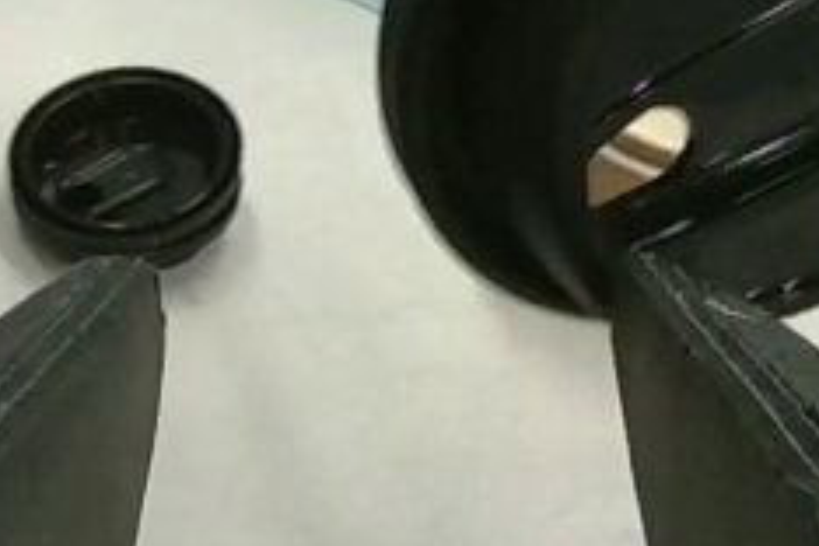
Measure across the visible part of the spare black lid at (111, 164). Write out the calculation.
Physical size: about 8.6 cm
Opposite edges: (7, 157), (238, 173)
Size in the image = sqrt((238 - 7)^2 + (173 - 157)^2) = 232 px
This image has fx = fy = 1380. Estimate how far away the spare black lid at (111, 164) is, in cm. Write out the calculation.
Depth = focal length * physical size / size in the image = 1380 * 8.6 / 232 = 51.2 cm
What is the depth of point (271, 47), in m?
0.671
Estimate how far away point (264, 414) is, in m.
0.491
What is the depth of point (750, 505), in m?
0.103
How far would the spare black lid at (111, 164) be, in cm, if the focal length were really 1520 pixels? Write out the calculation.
Depth = focal length * physical size / size in the image = 1520 * 8.6 / 232 = 56.3 cm
